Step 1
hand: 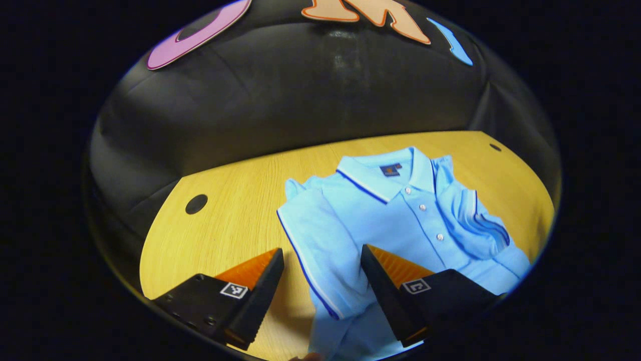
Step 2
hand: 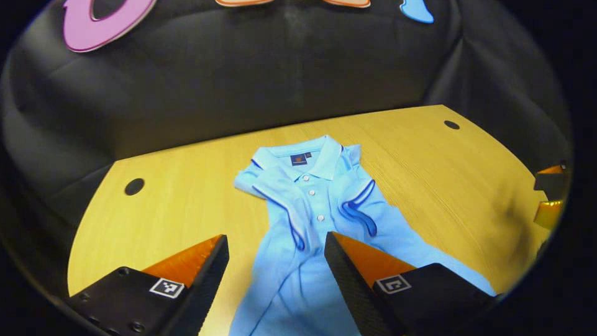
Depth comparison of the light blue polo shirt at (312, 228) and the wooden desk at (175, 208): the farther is the wooden desk.
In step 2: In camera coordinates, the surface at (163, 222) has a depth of 249 mm.
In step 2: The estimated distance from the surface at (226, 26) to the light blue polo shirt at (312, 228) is 399 mm.
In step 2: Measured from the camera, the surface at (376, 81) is 435 mm away.
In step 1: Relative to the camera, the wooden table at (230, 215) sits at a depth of 200 mm.
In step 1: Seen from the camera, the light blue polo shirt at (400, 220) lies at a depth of 169 mm.
